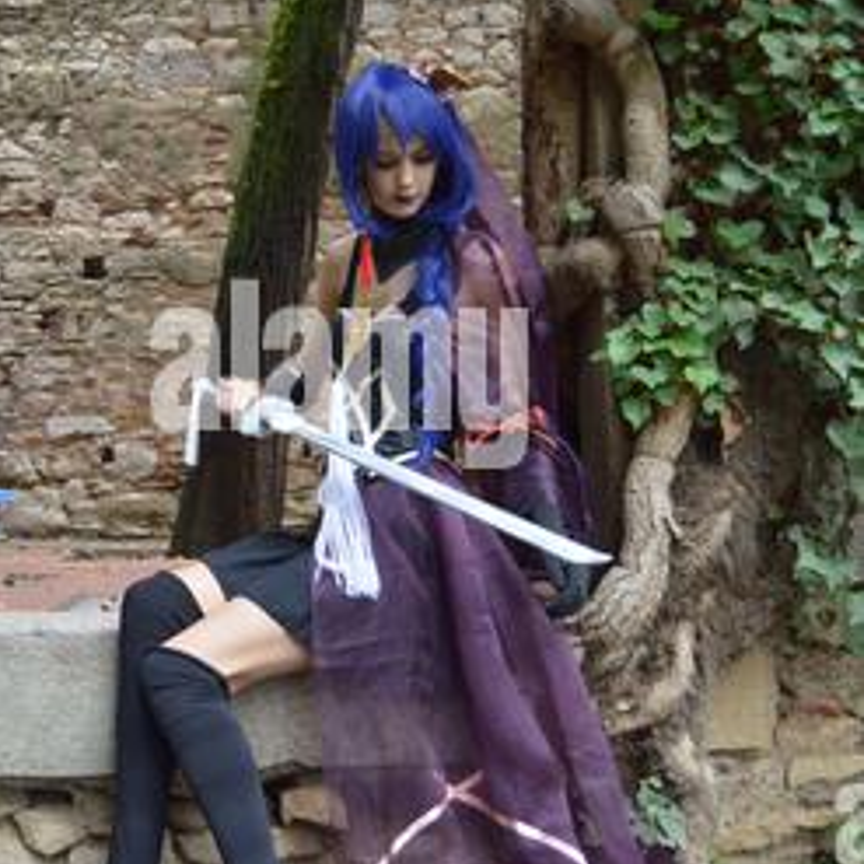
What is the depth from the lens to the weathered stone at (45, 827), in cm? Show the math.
Edges: (18, 830), (86, 830)
Actual size across the view ≈ 12.4 cm
Size in pixels = 86 - 18 = 68 px
Focal length ≈ 1380 px
Depth = focal length * actual size / size in pixels = 1380 * 12.4 / 68 = 251.6 cm
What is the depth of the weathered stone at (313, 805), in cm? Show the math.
Edges: (279, 806), (344, 806)
Actual size across the view ≈ 11.8 cm
Size in pixels = 344 - 279 = 65 px
Depth = focal length * actual size / size in pixels = 1380 * 11.8 / 65 = 250.5 cm
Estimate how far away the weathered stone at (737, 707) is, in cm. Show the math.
Edges: (754, 647), (750, 755)
Actual size across the view ≈ 21.7 cm
Size in pixels = sqrt((754 - 750)^2 + (755 - 647)^2) = 108 px
Depth = focal length * actual size / size in pixels = 1380 * 21.7 / 108 = 277.3 cm
